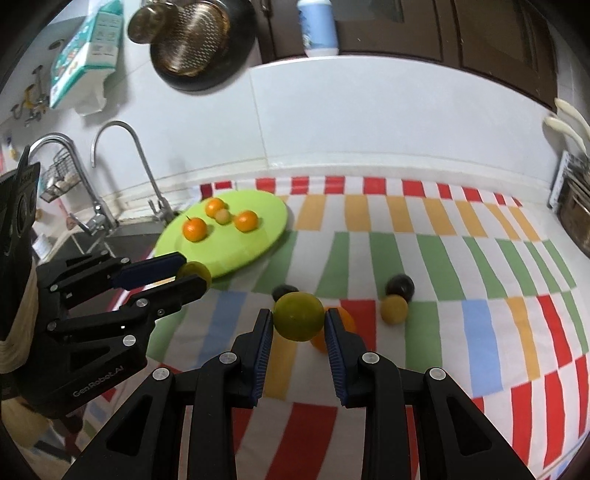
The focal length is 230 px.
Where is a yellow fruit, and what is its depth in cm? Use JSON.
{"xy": [298, 315], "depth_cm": 11.4}
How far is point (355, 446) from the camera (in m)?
0.123
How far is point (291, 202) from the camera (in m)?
0.392
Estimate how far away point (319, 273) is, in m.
0.262
